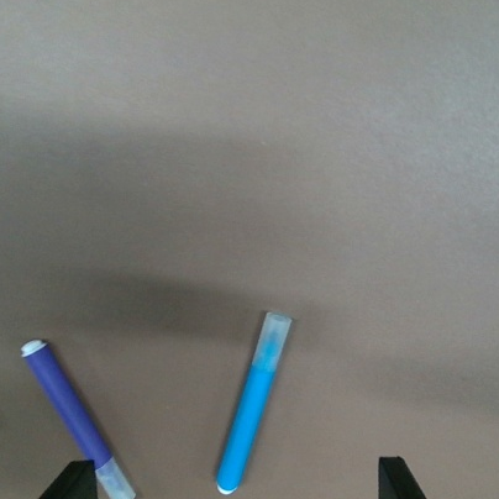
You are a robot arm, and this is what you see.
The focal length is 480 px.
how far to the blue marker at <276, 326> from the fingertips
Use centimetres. 13.6 cm
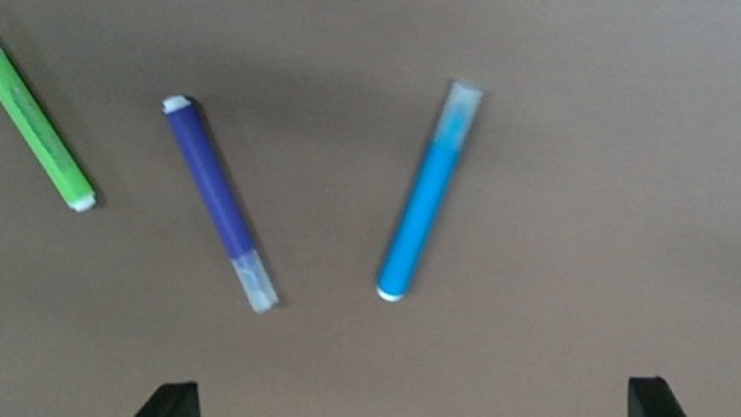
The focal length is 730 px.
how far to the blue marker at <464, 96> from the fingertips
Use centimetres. 23.2 cm
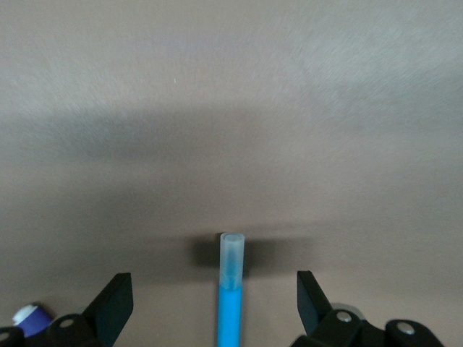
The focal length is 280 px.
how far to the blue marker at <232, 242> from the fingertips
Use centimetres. 2.6 cm
